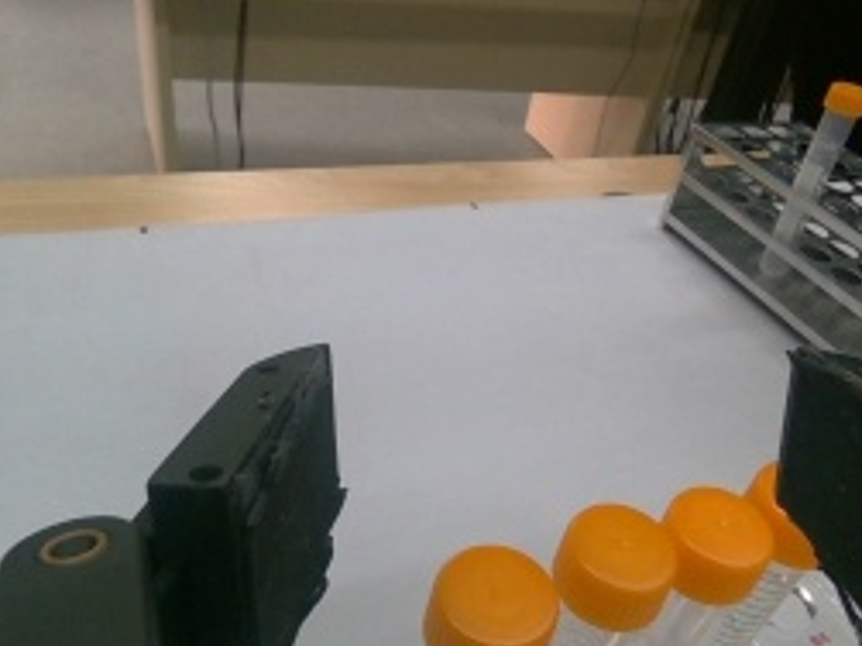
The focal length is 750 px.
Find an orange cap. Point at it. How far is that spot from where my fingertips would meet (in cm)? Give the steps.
Where the fingertips would meet: at (549, 401), depth: about 11.2 cm
Orange cap: at (492, 613), depth: about 11.6 cm
Ahead = object depth - fingertip depth = 11.6 - 11.2 = 0.4 cm
Right of the fingertips: about -0.8 cm
Down from the fingertips: about 3.3 cm
Straight-line distance = sqrt(ahead^2 + right^2 + down^2) = sqrt(0.4^2 + (-0.8)^2 + 3.3^2) = 3.4 cm
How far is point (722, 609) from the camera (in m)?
0.144
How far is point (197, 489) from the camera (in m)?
0.069
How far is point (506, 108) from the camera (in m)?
2.620
